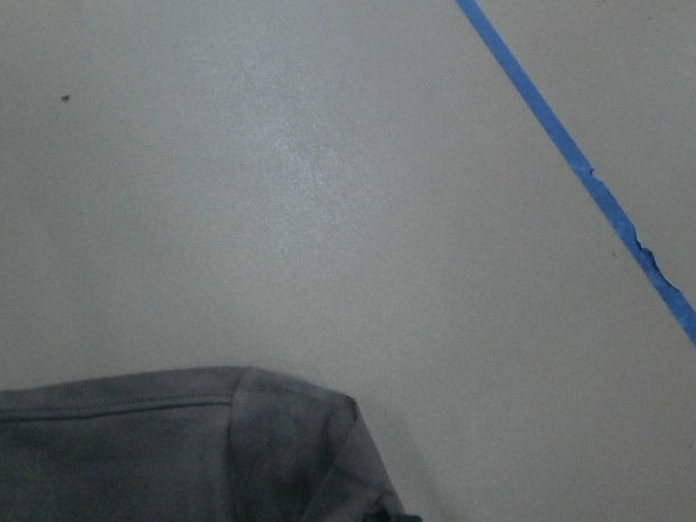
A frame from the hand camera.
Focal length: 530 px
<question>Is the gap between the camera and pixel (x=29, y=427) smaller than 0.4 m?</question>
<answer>yes</answer>
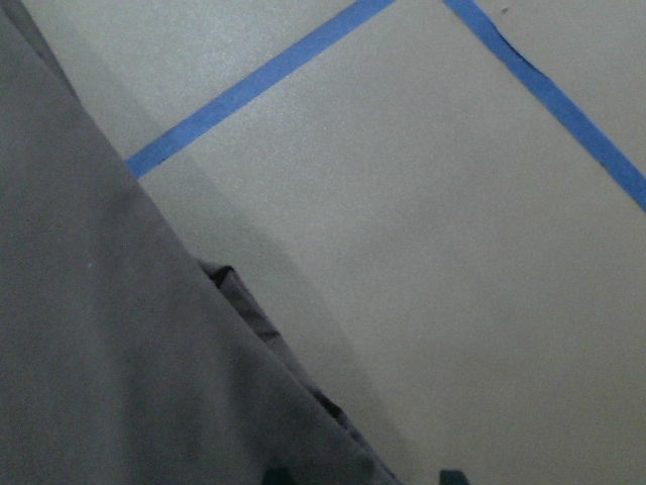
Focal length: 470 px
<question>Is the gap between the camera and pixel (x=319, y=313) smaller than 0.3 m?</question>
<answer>yes</answer>
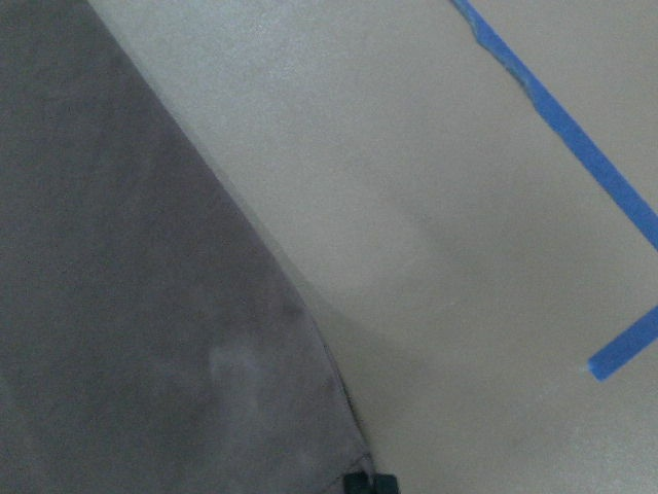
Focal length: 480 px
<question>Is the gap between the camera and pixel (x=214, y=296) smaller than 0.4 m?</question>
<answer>yes</answer>
